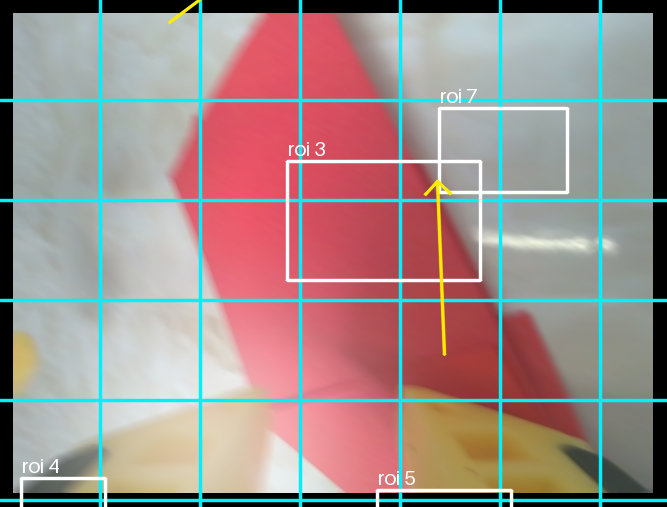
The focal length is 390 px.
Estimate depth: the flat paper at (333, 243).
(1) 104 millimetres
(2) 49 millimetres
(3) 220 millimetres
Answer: 1
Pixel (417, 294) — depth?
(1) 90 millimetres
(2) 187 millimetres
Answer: 1
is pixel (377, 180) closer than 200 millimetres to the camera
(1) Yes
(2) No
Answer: 1
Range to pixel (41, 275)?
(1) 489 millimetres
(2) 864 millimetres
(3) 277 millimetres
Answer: 3
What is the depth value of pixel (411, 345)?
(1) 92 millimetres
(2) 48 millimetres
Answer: 1
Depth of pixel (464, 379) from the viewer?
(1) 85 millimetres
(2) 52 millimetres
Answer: 1
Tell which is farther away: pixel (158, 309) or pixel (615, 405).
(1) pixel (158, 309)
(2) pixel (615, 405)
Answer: 1
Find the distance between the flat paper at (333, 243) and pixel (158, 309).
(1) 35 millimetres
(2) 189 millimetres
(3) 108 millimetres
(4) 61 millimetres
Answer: 3
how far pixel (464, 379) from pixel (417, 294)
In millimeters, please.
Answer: 21 millimetres
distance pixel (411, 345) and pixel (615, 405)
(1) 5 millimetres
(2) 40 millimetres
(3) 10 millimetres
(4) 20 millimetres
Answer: 2
